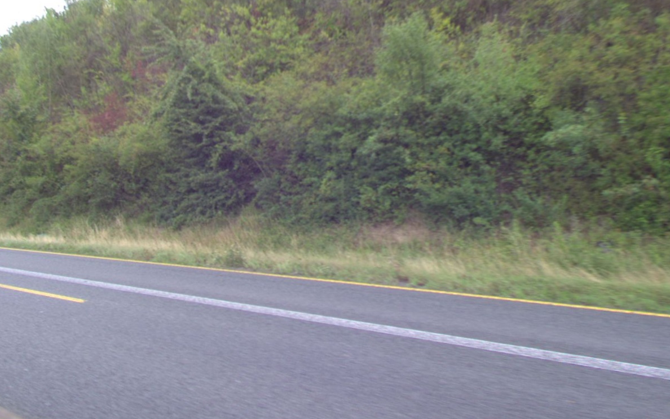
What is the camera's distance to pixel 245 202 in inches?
696

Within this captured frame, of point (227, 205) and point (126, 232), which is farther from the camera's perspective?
point (126, 232)

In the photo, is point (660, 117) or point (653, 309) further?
point (660, 117)

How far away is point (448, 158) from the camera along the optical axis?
42.5ft

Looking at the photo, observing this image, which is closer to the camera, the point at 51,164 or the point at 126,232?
the point at 126,232

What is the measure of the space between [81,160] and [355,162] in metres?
11.8

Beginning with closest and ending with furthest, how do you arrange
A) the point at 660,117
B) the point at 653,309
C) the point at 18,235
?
the point at 653,309 < the point at 660,117 < the point at 18,235

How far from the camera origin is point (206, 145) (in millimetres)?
16858

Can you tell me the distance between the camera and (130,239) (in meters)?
17.3

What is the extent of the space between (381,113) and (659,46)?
5.70 meters

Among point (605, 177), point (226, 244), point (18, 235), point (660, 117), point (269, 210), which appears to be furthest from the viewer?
point (18, 235)

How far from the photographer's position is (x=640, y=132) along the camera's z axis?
11.3m

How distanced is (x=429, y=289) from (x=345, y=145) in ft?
21.2

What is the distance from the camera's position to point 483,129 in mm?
12897

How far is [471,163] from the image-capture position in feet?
45.7

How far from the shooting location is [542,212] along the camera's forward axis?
12055 millimetres

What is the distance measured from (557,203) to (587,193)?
0.62 m

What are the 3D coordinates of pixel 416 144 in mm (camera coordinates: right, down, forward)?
(1848, -1489, 13365)

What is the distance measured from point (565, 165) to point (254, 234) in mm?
7888

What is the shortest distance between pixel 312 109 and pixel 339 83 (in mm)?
1609

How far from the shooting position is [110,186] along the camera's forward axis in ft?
65.9

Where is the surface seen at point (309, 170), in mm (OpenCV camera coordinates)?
(-698, -1038, 15115)

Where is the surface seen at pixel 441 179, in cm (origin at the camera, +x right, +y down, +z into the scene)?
(237, -67, 1312)
